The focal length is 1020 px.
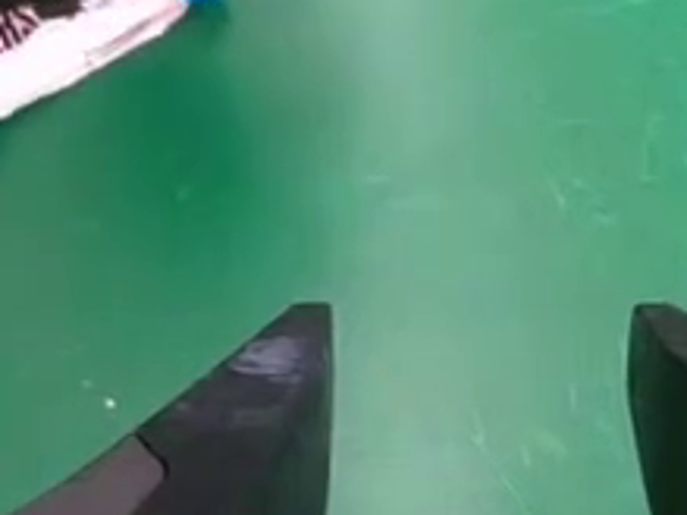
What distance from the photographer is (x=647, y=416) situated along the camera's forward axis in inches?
3.88

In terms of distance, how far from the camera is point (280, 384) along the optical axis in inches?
3.29

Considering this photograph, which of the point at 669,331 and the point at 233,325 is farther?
the point at 233,325

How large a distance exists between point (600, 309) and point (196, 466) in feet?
0.682

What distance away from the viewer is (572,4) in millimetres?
296

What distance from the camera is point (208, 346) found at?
0.913 ft

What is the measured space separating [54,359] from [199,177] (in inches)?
2.54

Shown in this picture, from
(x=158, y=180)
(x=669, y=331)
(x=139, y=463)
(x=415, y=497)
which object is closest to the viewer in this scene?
(x=139, y=463)

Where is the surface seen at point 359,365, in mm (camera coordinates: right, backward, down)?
(5, -269, 28)

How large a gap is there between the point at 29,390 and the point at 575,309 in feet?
0.490

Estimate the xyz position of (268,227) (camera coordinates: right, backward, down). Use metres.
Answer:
(-0.021, -0.287, -0.009)

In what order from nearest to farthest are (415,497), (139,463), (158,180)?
(139,463)
(415,497)
(158,180)

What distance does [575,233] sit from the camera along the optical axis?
27.1cm

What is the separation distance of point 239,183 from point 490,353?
8.8 cm

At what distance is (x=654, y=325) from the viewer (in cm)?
9.9

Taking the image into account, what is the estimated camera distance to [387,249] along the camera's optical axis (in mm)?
279

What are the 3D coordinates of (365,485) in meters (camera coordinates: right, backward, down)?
(0.006, -0.258, 0.057)

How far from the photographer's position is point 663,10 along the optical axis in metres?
0.290

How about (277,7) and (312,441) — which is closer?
(312,441)

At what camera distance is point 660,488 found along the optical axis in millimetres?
96

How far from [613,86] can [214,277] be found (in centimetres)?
12.6

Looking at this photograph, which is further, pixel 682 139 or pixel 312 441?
pixel 682 139

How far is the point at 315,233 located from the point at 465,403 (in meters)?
0.064
